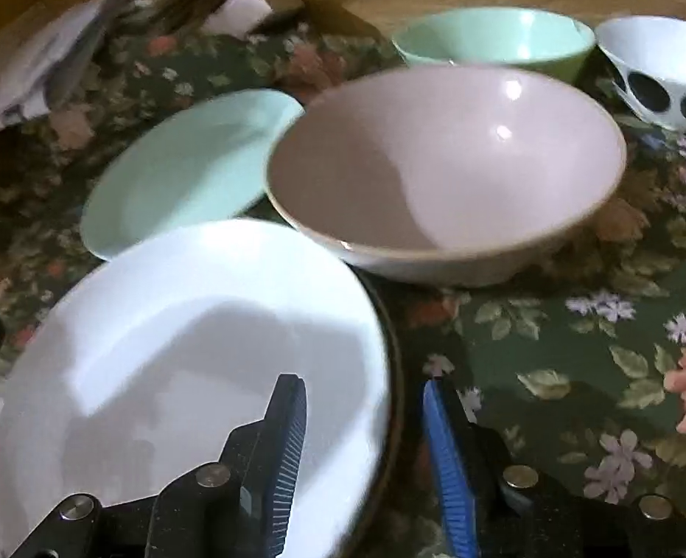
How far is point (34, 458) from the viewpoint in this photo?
17.1cm

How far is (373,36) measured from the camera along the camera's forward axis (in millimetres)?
386

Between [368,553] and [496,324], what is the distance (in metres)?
0.101

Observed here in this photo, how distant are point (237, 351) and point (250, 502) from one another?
13.1 cm

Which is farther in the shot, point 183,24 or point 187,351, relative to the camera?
point 183,24

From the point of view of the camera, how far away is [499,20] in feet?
1.044

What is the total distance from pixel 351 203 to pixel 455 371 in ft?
0.326

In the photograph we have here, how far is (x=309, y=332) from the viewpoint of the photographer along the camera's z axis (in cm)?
18.4

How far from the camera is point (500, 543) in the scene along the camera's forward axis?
0.202 feet

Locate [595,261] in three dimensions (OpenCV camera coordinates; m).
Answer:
(0.117, -0.008, 0.189)

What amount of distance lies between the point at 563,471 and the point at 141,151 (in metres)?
0.381

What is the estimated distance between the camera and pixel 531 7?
31.4 cm

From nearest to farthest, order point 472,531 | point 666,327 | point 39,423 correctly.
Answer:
point 472,531, point 666,327, point 39,423

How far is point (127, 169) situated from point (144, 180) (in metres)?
0.023

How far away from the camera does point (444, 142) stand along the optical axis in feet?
0.801

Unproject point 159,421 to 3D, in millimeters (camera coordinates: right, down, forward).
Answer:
(-82, 63, 185)

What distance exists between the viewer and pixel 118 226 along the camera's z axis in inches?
12.17

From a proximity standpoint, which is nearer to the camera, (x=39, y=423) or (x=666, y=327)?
(x=666, y=327)

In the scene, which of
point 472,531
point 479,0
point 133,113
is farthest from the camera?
point 133,113

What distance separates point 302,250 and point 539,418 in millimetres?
118

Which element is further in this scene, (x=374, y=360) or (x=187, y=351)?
(x=187, y=351)

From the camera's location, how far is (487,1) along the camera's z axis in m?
0.325

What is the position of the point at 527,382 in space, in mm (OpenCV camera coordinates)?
(67, 38, 154)
